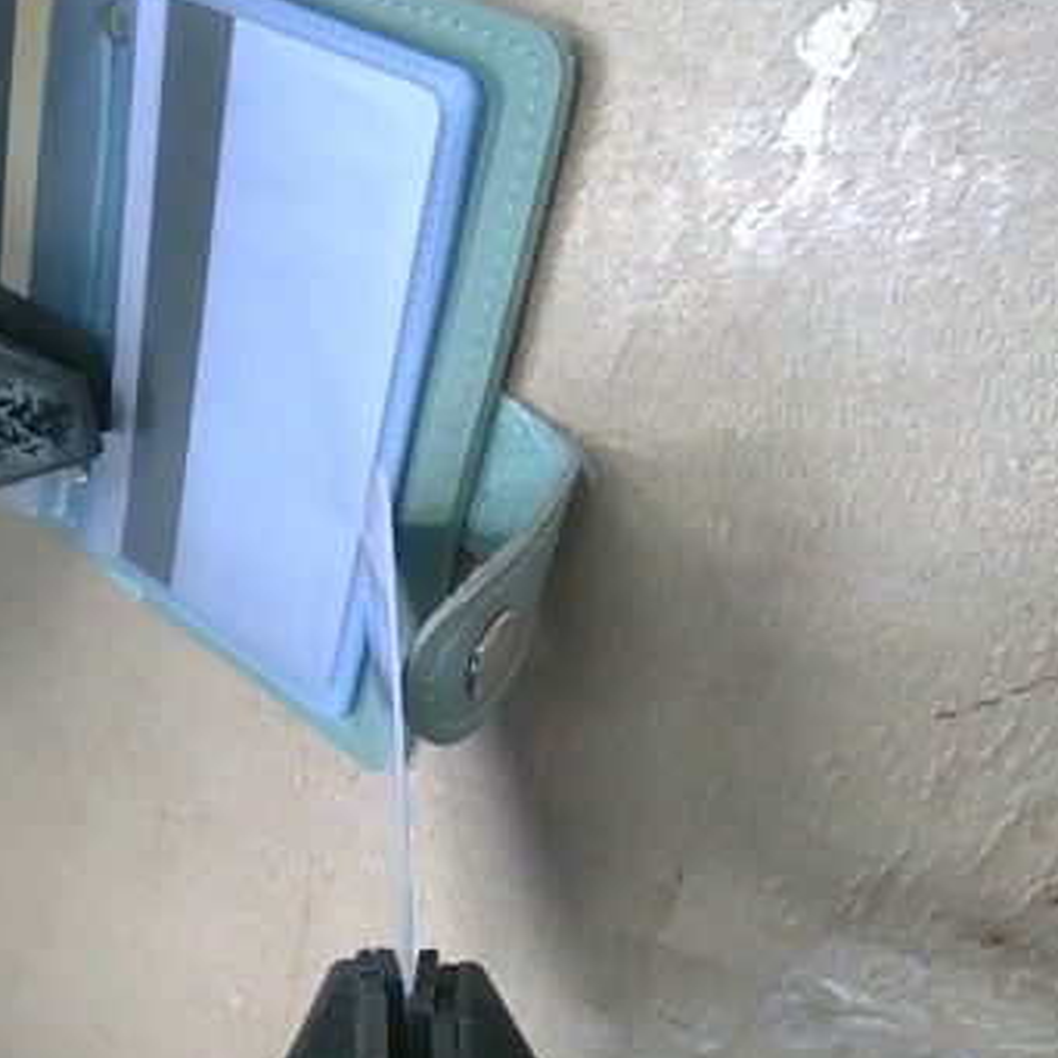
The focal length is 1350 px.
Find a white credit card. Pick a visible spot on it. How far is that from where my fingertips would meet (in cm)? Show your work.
Where the fingertips would meet: pixel (410, 1025), depth ≈ 14.6 cm
White credit card: pixel (296, 119), depth ≈ 17.1 cm
Ahead = object depth − fingertip depth = 17.1 − 14.6 = 2.5 cm
Right of the fingertips ≈ -1.5 cm
Down from the fingertips ≈ -10.9 cm
Straight-line distance = √(ahead² + right² + down²) = √(2.5² + (-1.5)² + (-10.9)²) = 11.3 cm
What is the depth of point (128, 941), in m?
0.272
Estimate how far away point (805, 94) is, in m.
0.138
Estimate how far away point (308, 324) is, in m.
0.180
